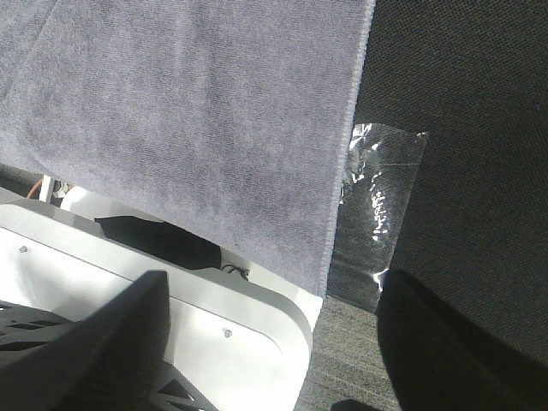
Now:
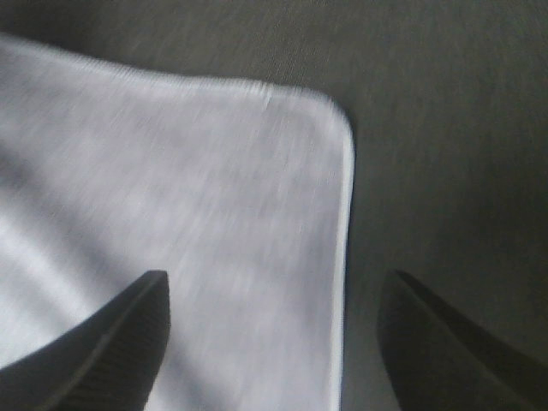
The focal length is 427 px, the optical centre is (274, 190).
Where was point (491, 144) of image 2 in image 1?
out of view
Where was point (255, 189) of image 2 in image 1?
out of view
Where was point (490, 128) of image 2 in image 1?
out of view
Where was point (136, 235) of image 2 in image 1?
out of view
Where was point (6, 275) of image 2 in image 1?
out of view
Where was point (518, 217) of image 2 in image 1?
out of view
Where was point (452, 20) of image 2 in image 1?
out of view
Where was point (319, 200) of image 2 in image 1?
out of view
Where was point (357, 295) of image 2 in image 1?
out of view
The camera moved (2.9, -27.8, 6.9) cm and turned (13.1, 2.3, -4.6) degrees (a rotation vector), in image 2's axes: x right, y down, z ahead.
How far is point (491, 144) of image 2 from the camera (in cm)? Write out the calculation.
Same point in image 1: out of view, so can't triangulate
Depth by eye ≈ 21.6 cm
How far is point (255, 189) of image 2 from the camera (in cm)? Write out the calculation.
Same point in image 1: out of view, so can't triangulate
Depth by eye ≈ 23.3 cm
